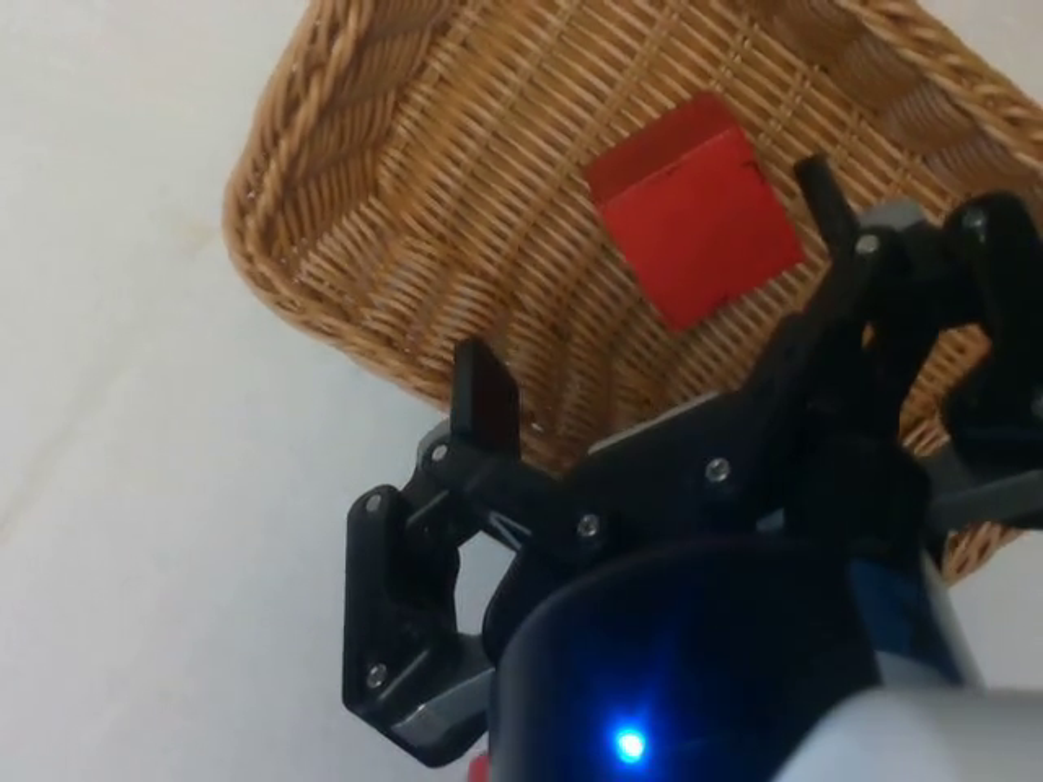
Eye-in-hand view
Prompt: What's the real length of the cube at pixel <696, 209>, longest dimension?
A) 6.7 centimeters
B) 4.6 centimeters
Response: A) 6.7 centimeters

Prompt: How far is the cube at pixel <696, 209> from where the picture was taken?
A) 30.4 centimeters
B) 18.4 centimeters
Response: A) 30.4 centimeters

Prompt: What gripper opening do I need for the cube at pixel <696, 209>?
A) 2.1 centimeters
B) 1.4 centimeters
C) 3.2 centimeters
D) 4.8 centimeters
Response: D) 4.8 centimeters

